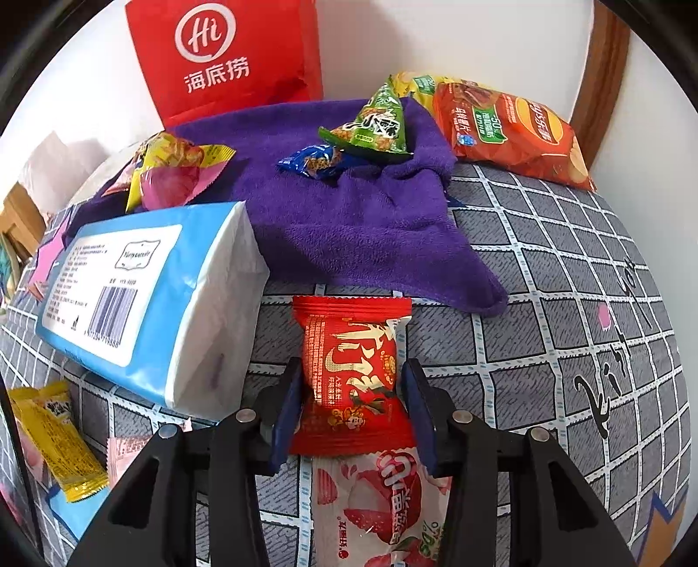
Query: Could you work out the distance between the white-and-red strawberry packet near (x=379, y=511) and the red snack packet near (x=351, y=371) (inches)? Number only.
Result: 2.4
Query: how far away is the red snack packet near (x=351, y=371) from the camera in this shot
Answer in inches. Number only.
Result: 4.2
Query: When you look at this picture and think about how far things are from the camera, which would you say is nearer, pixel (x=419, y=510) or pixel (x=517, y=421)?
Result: pixel (x=419, y=510)
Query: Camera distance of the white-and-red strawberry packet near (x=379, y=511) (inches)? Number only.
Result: 3.1
